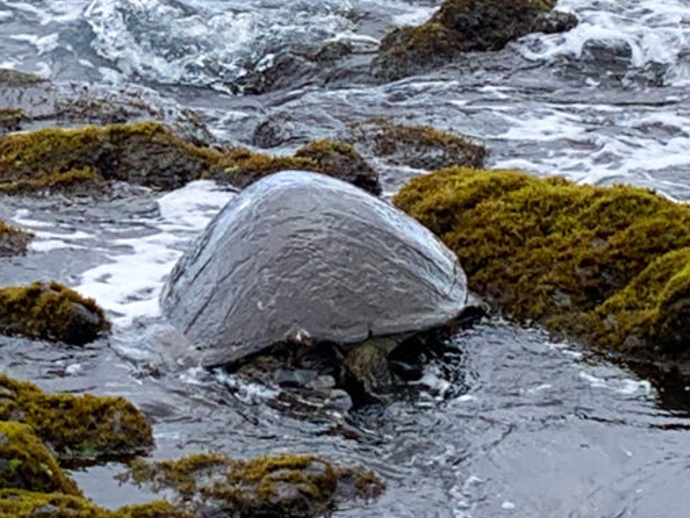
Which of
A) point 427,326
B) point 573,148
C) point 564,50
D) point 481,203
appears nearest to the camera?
point 427,326

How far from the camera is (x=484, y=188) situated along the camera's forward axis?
28.0 feet

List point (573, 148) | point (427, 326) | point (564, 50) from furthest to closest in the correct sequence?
1. point (564, 50)
2. point (573, 148)
3. point (427, 326)

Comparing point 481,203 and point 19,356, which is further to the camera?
point 481,203

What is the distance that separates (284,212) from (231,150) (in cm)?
346

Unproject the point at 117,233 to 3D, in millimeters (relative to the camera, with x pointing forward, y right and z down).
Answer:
(8926, -1300, -147)

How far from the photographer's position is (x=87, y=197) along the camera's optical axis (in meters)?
9.53

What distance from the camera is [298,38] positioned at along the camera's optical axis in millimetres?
13969

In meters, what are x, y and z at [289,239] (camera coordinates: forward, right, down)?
(7.05, -0.25, -0.09)

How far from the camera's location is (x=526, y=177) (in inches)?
342

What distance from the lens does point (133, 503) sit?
18.4 feet

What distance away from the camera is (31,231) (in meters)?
8.83

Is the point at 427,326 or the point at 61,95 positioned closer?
the point at 427,326

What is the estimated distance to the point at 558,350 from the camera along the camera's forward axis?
724 cm

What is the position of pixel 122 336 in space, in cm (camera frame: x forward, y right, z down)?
(728, -103, 36)

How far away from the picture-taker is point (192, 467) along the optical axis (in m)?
5.91

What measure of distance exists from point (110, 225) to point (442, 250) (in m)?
2.43

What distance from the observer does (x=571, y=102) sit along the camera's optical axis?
12068mm

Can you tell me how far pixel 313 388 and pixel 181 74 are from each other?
7.23 m

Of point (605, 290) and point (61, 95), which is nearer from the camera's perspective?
point (605, 290)

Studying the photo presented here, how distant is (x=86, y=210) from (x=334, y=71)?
165 inches

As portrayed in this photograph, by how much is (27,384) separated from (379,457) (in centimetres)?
144

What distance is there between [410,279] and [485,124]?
4731mm
